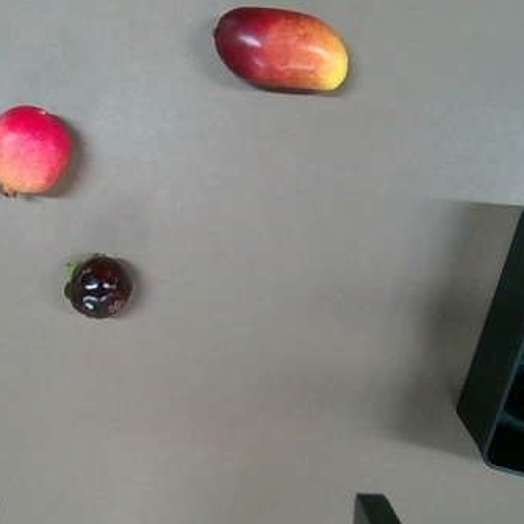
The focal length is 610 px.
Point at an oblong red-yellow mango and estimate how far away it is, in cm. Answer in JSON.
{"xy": [282, 49], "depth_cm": 51.9}
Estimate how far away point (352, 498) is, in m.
0.64
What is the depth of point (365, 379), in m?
0.62
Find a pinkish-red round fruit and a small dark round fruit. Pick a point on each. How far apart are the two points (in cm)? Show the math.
Pinkish-red round fruit: pixel (27, 149), depth ≈ 53.3 cm
Small dark round fruit: pixel (99, 287), depth ≈ 57.0 cm
Difference in the image plane ≈ 13.3 cm
Depth difference = 57.0 − 53.3 = 3.7 cm
Straight-line distance = √(difference in the image plane² + depth difference²) = √(13.3² + 3.7²) = 13.8 cm
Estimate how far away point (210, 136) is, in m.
0.59
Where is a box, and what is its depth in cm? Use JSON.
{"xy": [501, 360], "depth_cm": 53.9}
